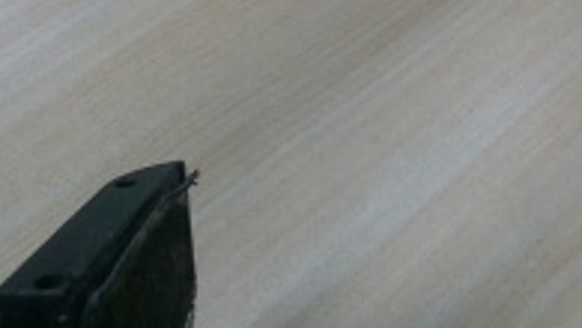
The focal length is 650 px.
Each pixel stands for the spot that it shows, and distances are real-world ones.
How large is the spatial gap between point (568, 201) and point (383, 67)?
0.05 m

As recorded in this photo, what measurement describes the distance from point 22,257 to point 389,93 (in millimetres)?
87

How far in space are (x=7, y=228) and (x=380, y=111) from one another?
0.09m

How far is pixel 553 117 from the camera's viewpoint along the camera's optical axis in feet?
0.47

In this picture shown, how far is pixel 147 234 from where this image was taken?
0.09 meters

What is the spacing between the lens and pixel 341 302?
0.13m

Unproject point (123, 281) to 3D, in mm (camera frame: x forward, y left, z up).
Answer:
(80, 19, -14)

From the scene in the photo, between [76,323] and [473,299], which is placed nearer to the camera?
[76,323]

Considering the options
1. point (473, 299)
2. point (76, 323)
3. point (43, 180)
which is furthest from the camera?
point (43, 180)

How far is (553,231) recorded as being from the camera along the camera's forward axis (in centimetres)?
13.0

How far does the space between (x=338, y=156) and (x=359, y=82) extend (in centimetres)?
2.1

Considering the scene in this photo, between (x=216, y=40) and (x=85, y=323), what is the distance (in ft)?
0.34

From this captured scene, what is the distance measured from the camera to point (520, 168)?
5.44 inches

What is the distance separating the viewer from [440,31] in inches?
6.24

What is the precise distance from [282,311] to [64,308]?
2.58 inches

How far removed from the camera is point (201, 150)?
0.492 ft

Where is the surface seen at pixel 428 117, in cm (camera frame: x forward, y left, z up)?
(14.7, -3.2, 1.1)

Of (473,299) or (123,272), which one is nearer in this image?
(123,272)

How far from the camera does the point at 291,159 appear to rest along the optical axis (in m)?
0.15

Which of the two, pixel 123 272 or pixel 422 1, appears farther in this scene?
pixel 422 1

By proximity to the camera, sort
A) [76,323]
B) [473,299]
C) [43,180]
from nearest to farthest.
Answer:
[76,323] < [473,299] < [43,180]

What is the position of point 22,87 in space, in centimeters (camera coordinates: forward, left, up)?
(16.4, 6.4, 1.8)

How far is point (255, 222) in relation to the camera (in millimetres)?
140
